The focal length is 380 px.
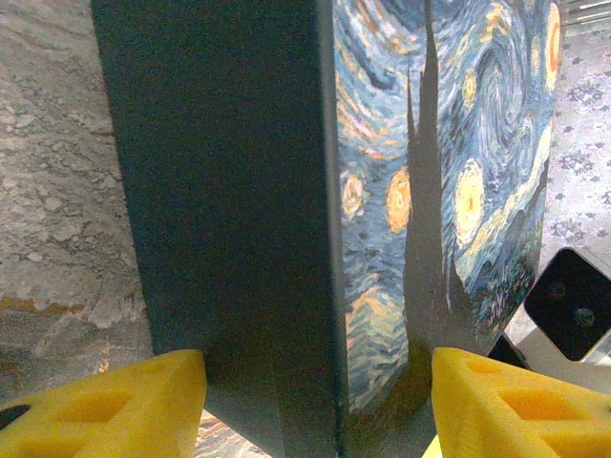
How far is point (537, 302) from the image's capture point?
193 mm

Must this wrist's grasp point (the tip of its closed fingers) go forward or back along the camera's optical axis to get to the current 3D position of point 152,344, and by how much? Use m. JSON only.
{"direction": "forward", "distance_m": 0.018}

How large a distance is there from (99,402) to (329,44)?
0.246ft

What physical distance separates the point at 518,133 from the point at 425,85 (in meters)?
0.072

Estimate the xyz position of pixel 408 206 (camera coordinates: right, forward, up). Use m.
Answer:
(0.019, 0.071, 0.004)

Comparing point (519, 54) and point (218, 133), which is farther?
point (519, 54)

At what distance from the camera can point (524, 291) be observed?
16.8 cm

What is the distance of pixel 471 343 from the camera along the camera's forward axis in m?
0.113

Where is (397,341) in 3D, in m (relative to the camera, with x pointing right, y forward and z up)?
(0.018, 0.075, -0.022)

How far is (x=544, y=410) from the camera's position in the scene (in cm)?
6.9

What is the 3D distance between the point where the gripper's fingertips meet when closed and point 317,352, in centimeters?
3.4

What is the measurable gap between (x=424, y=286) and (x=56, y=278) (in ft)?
0.295

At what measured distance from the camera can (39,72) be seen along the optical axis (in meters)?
0.087

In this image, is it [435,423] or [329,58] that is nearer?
[329,58]

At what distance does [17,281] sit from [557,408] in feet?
0.385

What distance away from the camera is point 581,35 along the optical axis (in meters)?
0.632

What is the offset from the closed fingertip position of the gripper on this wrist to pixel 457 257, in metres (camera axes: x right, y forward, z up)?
(0.036, 0.002, 0.028)

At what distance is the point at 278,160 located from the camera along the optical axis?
0.058m

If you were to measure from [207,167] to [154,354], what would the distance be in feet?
0.232

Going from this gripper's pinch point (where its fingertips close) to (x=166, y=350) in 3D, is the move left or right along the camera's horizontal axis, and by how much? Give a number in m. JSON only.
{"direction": "left", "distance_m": 0.042}

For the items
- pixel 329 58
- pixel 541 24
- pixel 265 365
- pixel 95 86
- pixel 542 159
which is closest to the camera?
pixel 329 58

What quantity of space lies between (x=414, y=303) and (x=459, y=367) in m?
0.016

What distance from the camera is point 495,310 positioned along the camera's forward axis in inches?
5.14

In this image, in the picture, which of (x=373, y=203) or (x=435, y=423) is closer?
(x=373, y=203)

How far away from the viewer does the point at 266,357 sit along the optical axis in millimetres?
72

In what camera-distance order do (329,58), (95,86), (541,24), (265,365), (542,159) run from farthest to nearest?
1. (542,159)
2. (541,24)
3. (95,86)
4. (265,365)
5. (329,58)

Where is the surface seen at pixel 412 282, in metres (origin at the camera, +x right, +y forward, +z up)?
(0.021, 0.077, -0.011)
